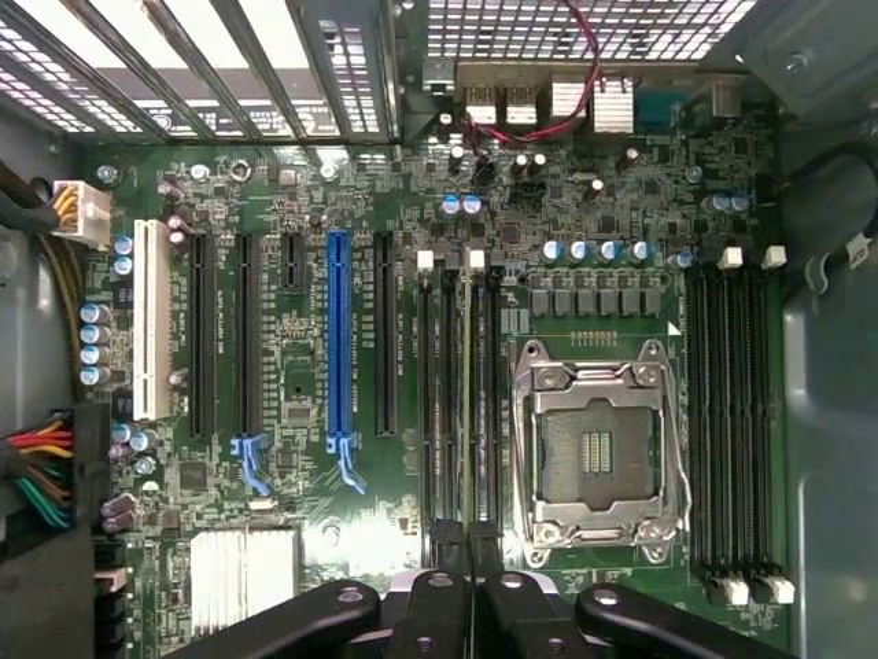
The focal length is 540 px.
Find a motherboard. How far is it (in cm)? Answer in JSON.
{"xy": [358, 346], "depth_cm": 24.5}
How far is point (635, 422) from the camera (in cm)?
24.6
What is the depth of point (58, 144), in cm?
23.4
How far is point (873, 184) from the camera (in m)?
0.20
